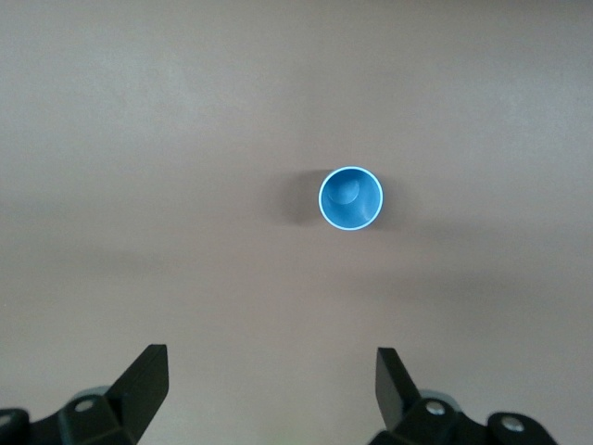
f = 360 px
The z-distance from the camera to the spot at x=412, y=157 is 525 millimeters.
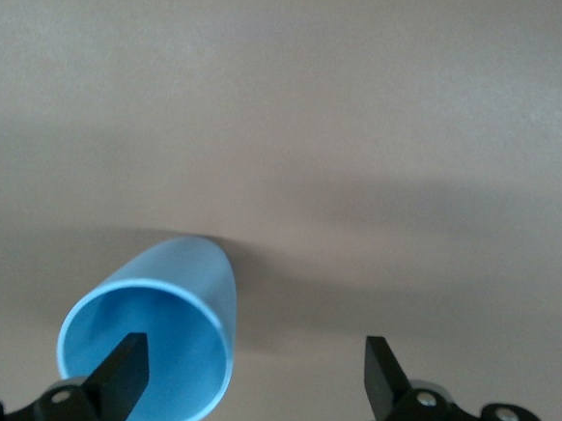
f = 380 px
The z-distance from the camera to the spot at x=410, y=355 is 287 millimeters.
